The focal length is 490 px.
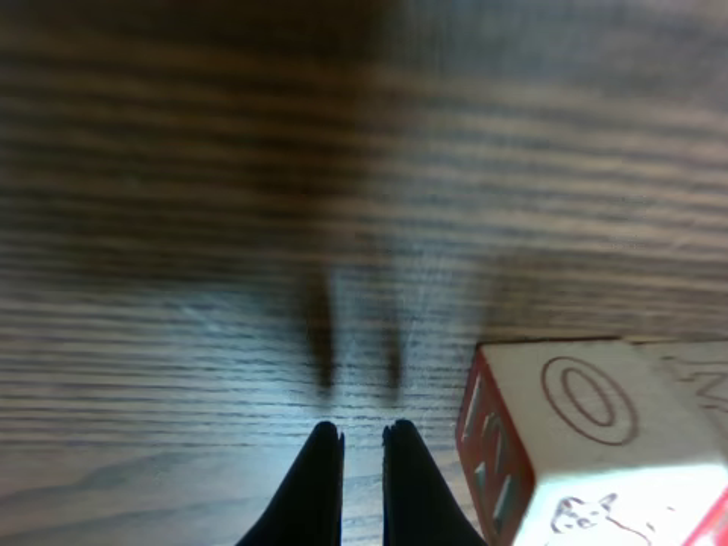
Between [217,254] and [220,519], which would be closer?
[217,254]

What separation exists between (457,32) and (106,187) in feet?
0.175

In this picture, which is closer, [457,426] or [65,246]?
[65,246]

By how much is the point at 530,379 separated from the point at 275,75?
2.54 inches

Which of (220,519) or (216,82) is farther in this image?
(220,519)

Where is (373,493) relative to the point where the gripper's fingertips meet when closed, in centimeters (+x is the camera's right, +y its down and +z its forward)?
(0.5, 1.9, 2.4)

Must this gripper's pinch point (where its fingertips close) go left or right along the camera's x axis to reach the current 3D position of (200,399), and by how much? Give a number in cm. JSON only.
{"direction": "left", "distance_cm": 3.0}

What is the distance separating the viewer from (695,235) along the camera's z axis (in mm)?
86

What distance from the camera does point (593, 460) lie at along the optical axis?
0.240 feet

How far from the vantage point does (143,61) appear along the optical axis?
0.062 m

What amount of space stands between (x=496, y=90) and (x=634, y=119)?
22mm

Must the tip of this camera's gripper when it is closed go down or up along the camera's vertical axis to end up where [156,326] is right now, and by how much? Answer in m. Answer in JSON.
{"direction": "up", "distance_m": 0.025}

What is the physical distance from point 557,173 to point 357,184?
31mm

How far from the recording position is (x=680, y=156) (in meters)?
0.077

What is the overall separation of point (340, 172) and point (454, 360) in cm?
4.5

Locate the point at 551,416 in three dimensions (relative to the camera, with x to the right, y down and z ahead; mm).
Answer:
(30, 23, 80)

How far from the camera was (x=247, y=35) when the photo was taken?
62 millimetres

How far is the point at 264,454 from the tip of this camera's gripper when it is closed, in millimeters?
23

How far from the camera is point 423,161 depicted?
0.240ft

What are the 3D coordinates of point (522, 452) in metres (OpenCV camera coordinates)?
(0.024, 0.028, 0.076)

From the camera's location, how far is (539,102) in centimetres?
7.0

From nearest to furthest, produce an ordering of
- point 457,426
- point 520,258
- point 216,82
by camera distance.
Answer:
point 216,82 → point 520,258 → point 457,426

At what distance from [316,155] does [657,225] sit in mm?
59

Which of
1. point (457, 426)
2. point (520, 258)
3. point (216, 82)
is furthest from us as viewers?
point (457, 426)

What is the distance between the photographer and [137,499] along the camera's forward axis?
11.2 cm

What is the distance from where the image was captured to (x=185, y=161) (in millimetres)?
70

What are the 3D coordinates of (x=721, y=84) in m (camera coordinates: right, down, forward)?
(0.051, -0.027, 0.071)
